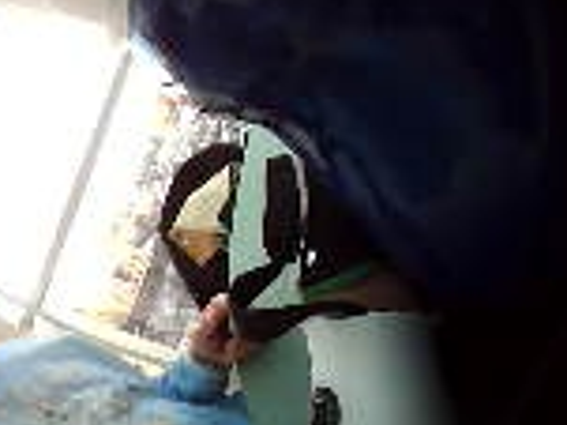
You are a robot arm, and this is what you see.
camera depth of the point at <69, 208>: 1.37 meters.
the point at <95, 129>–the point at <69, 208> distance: 0.50 meters.
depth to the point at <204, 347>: 0.41 meters.
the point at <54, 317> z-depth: 1.56 meters.
